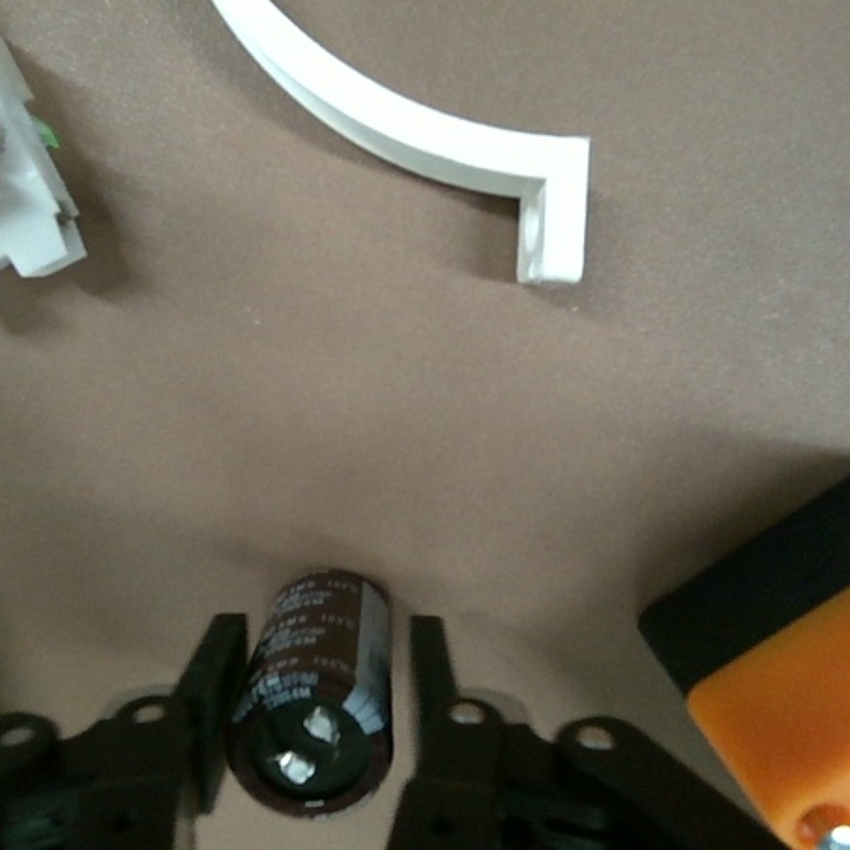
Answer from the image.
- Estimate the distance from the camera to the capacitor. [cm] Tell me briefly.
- 12 centimeters from the camera.
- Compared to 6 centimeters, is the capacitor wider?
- No
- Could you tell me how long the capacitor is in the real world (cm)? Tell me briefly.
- It's 5 centimeters long.
